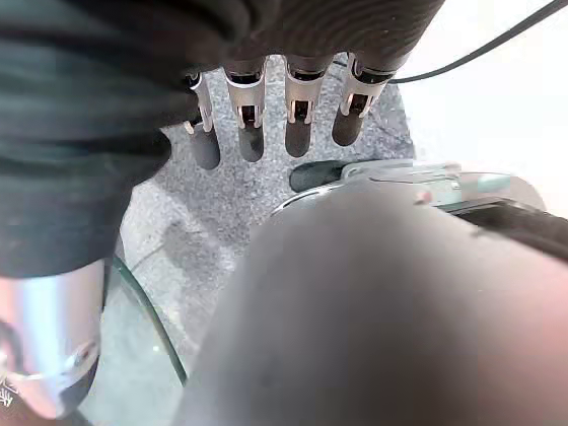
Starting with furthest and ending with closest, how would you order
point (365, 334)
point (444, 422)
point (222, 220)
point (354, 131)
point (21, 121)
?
point (222, 220)
point (354, 131)
point (365, 334)
point (444, 422)
point (21, 121)

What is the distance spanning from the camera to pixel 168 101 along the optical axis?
0.182 ft

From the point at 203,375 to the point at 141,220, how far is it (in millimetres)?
679

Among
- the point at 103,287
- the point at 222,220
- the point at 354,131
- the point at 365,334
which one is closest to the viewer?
the point at 103,287

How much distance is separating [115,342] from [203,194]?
44.3 centimetres

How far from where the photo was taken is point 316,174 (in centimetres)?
64.8

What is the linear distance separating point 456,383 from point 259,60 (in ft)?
0.384

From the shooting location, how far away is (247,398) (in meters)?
0.103

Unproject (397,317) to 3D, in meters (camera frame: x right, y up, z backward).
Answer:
(0.042, -0.039, -0.121)

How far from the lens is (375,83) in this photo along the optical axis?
131 millimetres

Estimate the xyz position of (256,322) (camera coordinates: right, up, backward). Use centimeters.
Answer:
(-1.2, -4.6, -13.4)

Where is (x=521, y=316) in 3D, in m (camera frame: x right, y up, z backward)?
(0.086, -0.038, -0.120)

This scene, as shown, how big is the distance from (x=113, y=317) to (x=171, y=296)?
0.165m

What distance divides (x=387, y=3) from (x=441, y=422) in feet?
0.337

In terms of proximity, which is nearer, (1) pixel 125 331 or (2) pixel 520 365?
(2) pixel 520 365

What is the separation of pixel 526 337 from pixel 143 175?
0.125 metres

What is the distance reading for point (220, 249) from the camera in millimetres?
728

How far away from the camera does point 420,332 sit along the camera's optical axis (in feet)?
0.374

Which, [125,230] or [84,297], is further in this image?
[125,230]

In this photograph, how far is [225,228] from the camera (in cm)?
71.8

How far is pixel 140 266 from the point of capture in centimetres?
75.0

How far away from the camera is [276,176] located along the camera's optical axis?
2.262 feet
